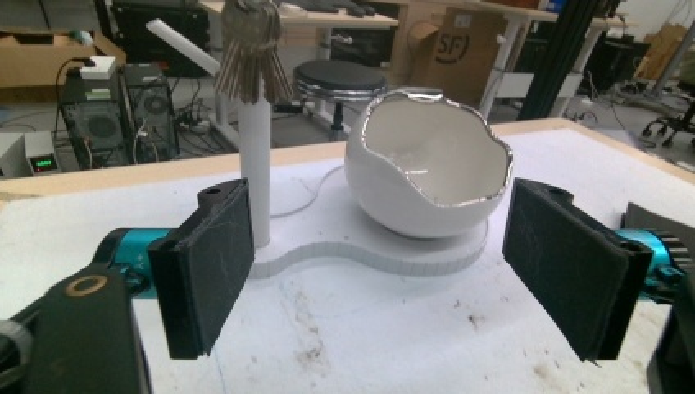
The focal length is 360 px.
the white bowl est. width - 4.8in.
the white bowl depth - 13.8in.
